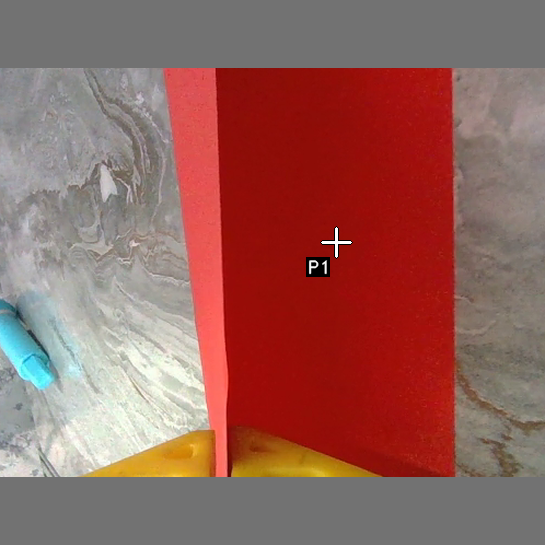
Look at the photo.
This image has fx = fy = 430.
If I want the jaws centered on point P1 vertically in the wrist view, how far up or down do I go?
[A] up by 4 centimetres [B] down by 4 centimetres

A

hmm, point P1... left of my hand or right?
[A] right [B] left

A

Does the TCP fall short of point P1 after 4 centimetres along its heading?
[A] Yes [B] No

B

